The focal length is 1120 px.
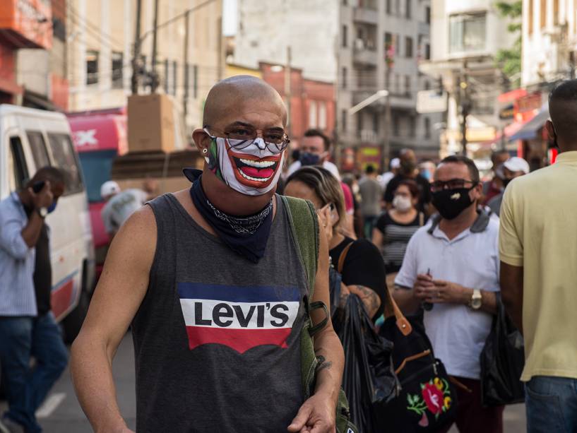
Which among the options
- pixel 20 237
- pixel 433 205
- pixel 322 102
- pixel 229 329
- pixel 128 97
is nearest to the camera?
pixel 229 329

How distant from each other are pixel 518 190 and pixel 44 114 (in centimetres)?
894

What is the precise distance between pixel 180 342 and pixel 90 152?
16.0 m

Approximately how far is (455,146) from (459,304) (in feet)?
200

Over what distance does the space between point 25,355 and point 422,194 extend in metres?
5.80

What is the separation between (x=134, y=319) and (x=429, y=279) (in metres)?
2.65

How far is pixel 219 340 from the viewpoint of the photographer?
110 inches

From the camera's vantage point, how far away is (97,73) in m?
48.2

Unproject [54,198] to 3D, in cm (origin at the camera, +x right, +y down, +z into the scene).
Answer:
(-171, -13, 818)

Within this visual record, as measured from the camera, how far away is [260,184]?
2.89 meters

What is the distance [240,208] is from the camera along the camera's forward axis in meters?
2.89

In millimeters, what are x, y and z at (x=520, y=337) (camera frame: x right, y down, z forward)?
(1080, 566, 5199)

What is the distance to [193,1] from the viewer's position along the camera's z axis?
59876mm

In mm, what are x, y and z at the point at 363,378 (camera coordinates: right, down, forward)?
(288, 622, 4298)

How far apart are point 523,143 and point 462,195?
3135cm

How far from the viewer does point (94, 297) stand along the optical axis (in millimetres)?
2775

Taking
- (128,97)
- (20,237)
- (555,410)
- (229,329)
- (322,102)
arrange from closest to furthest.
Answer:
(229,329) → (555,410) → (20,237) → (128,97) → (322,102)

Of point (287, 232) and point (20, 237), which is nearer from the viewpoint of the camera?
point (287, 232)

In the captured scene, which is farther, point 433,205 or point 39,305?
point 39,305

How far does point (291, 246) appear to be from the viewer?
297 centimetres

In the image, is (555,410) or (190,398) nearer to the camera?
(190,398)

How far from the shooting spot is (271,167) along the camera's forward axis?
9.58 feet

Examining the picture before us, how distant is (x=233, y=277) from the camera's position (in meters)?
2.84
